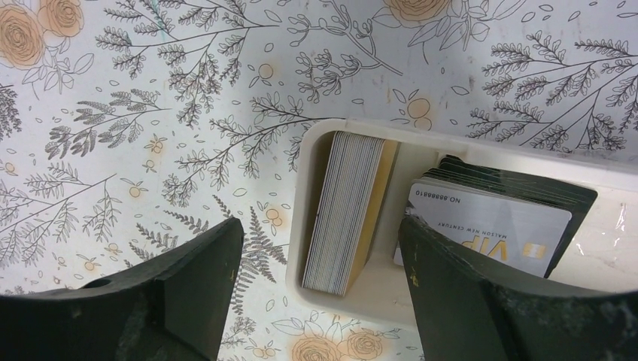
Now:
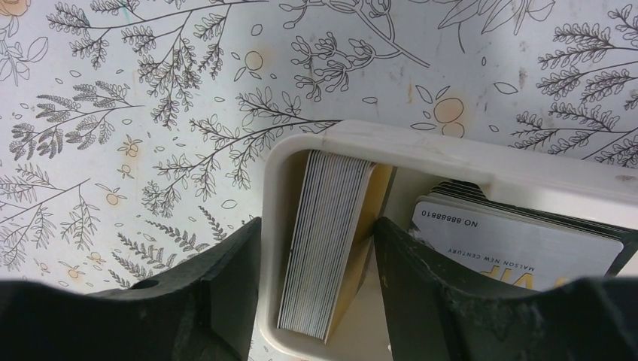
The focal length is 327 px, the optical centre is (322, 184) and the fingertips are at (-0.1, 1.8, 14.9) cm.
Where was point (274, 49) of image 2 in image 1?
[282, 62]
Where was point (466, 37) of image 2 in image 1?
[428, 52]
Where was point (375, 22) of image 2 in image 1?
[361, 41]
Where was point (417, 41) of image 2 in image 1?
[393, 56]
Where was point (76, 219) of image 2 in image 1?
[98, 212]
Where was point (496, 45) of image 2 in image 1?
[451, 58]
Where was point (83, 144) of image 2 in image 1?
[114, 143]
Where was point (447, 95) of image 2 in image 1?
[417, 96]
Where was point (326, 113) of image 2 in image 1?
[323, 112]
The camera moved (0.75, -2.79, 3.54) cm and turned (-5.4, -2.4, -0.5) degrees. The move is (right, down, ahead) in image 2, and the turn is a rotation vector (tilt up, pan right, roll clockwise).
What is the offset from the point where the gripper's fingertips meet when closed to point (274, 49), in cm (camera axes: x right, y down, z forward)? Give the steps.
Match in image 1: (282, 62)
Lens distortion: small
Corrected for the turn = (282, 62) rotated by (5.4, 2.4, 0.5) degrees = (296, 26)
Parallax in y = 26 - 49 = -23 px
Pixels from centre = 26 - 184 = -158 px
Depth = (focal length * move down - pixels from centre * move ahead) / parallax = (327 * (-2.79) - (-158) * 3.54) / (-23) = (-912.33 - (-559.32)) / (-23) = -353.01 / (-23) = 15.3 cm
Right of the camera = (x - centre x) * depth / focal length = (274 - 322) * 15.3 / 327 = -2.2 cm
Down from the camera = (y - centre y) * depth / focal length = (49 - 184) * 15.3 / 327 = -6.3 cm
From the fingertips = (right, down, depth) - fingertips = (-2.2, -6.3, 15.3) - (-0.1, 1.8, 14.9) = (-2.1, -8.1, 0.4) cm
Between the fingers? no
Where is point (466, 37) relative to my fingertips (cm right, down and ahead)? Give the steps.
Match in image 1: (428, 52)
Lens distortion: small
Corrected for the turn = (428, 52) rotated by (5.4, 2.4, 0.5) degrees = (450, 13)
Parallax in y = 13 - 37 = -24 px
Pixels from centre = 13 - 184 = -171 px
Depth = (focal length * move down - pixels from centre * move ahead) / parallax = (327 * (-2.79) - (-171) * 3.54) / (-24) = (-912.33 - (-605.34)) / (-24) = -306.99 / (-24) = 12.8 cm
Right of the camera = (x - centre x) * depth / focal length = (466 - 322) * 12.8 / 327 = 5.6 cm
Down from the camera = (y - centre y) * depth / focal length = (37 - 184) * 12.8 / 327 = -5.8 cm
From the fingertips = (right, down, depth) - fingertips = (5.6, -5.8, 12.8) - (-0.1, 1.8, 14.9) = (5.7, -7.6, -2.1) cm
Between the fingers? no
